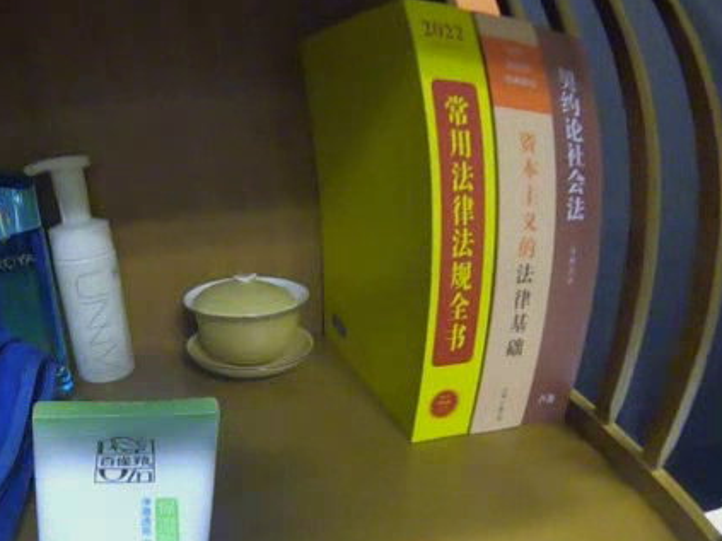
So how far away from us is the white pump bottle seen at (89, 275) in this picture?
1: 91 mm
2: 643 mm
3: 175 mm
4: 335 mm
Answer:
4
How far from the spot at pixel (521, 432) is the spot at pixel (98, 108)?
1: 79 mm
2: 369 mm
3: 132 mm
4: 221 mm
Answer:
2
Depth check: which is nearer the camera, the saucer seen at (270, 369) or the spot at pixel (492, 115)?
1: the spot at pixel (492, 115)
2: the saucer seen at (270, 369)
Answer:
1
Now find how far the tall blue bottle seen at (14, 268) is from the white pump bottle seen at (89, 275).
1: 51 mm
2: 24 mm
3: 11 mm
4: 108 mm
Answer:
1
